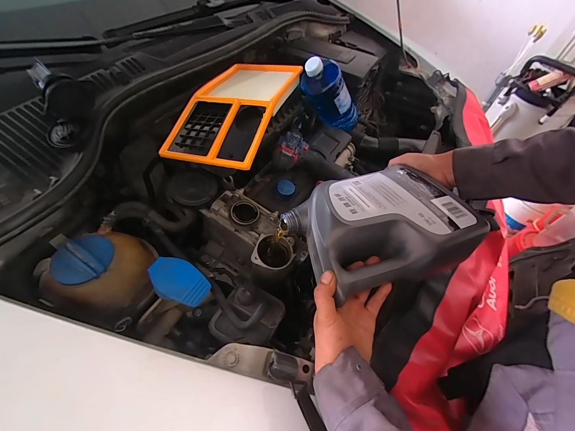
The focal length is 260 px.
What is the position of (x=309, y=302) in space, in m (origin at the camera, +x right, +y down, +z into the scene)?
(0.055, 0.217, 0.638)

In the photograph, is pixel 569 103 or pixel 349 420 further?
pixel 569 103

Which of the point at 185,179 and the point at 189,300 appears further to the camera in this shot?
the point at 185,179

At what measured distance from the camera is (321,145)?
689 millimetres

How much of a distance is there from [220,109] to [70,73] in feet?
1.032

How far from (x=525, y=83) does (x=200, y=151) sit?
1.794 meters

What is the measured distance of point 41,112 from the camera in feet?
1.401

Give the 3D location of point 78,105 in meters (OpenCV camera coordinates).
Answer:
(-0.349, -0.184, 0.427)

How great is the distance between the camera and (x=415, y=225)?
37.9 cm

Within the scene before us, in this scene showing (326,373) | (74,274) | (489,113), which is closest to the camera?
(326,373)

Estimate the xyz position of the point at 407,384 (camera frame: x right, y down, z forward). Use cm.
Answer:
(17.8, 25.0, 37.8)

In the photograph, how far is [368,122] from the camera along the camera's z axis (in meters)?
1.109

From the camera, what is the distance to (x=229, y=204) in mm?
522

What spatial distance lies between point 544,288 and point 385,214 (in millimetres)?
1190

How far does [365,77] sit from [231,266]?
741 millimetres

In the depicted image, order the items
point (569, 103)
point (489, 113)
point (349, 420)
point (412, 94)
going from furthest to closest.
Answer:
point (489, 113)
point (569, 103)
point (412, 94)
point (349, 420)

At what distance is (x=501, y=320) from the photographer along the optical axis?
63.8 cm

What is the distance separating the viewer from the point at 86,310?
0.346 m

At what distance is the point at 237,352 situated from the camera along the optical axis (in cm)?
33.8

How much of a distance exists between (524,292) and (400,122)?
92.5 cm

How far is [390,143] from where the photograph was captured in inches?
32.58

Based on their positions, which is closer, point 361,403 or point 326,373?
point 361,403

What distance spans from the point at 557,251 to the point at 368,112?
3.384 ft
